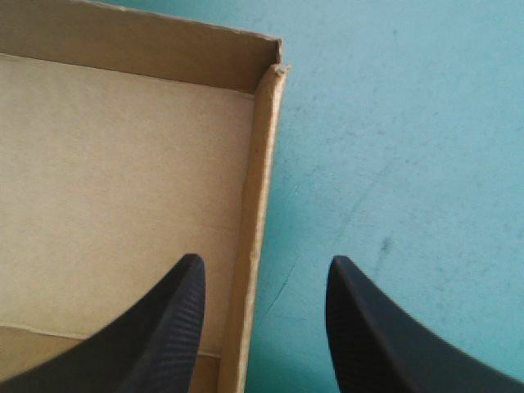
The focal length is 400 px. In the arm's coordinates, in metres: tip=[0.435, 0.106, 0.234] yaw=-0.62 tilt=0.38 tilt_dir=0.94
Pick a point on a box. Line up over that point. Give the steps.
Box: pixel (139, 116)
Going straight down, the gripper lands at: (260, 228)
Error right in the image ≈ -0.081 m
Error up in the image ≈ 0.072 m
Image right, in the arm's axes = (cos(yaw), sin(yaw)) = (cos(-0.62), sin(-0.62)) = (0.814, -0.581)
Image up, in the arm's axes = (-sin(yaw), cos(yaw)) = (0.581, 0.814)
Move = error right · image right + error up · image up = -0.081 · (0.814, -0.581) + 0.072 · (0.581, 0.814) = (-0.024, 0.106) m
Target = tip + move = (0.435, 0.106) + (-0.024, 0.106) = (0.411, 0.212) m
Distance to move = √((-0.024)² + 0.106²) = 0.109 m
Lined up before moving (within 0.02 m)? 0.109 ≥ 0.02, so no
